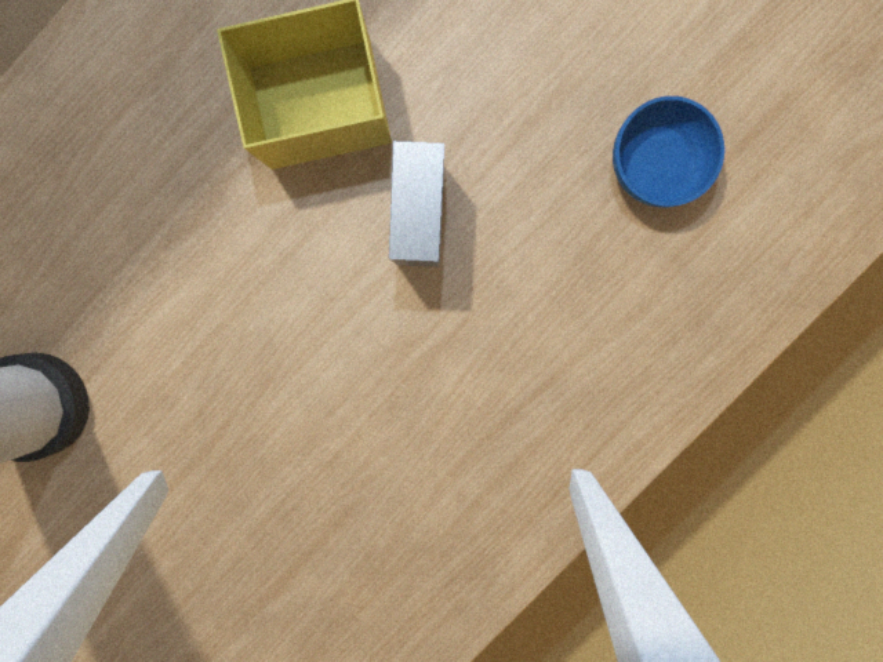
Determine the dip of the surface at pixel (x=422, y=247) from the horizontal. ~0°
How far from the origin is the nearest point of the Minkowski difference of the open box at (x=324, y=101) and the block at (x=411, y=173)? ~1.9cm
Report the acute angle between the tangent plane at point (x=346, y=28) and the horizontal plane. ~90°
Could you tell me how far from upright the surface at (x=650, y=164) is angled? ~90°
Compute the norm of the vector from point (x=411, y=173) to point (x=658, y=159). ~20.8cm
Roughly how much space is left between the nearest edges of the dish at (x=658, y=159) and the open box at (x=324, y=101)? ~17.6cm
